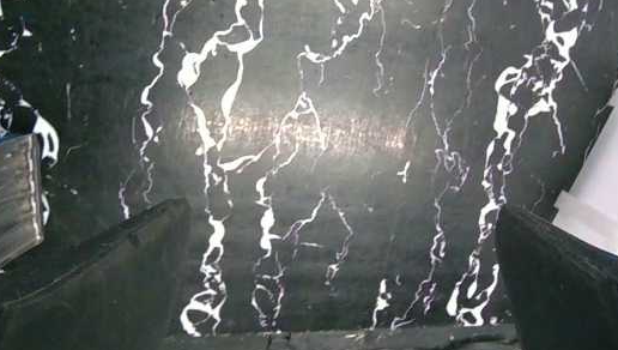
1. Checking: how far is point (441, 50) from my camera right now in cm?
Depth: 33.8 centimetres.
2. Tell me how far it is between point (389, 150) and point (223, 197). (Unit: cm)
Estimated: 11.6 centimetres.
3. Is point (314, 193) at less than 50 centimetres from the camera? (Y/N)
Y
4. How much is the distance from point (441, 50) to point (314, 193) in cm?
Close to 12.8 centimetres.
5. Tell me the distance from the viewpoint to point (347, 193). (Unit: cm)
About 36.0 centimetres.
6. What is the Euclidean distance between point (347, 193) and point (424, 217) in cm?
roughly 6.6 centimetres
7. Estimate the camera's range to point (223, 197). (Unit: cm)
Somewhere near 34.0 centimetres.
